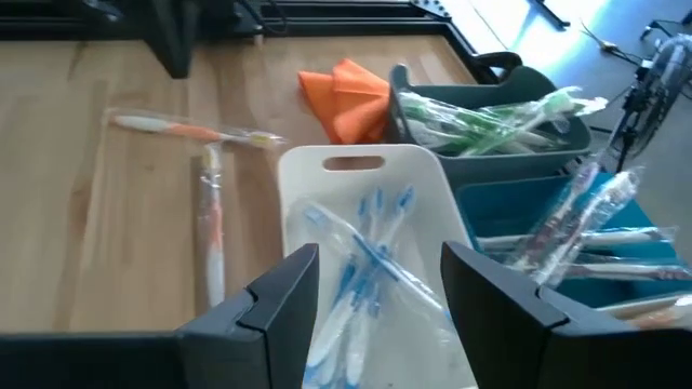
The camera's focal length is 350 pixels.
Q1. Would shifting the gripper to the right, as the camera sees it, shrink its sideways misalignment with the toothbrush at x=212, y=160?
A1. no

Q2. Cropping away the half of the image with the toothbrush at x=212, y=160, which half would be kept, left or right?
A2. right

